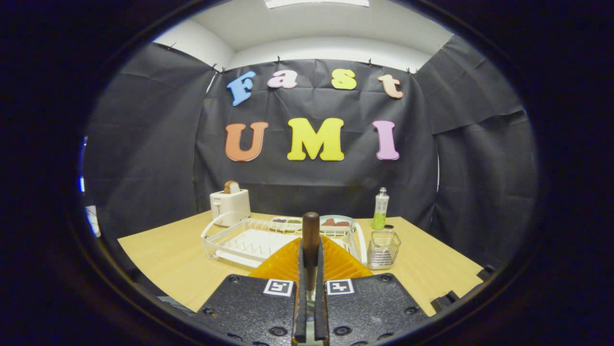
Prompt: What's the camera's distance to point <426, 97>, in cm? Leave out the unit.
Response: 77.7

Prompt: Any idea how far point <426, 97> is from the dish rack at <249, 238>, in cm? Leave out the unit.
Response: 149.0

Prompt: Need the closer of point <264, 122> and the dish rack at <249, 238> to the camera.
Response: dish rack at <249, 238>

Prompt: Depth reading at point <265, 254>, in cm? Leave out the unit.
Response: 34.9

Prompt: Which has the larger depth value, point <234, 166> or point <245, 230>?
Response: point <234, 166>

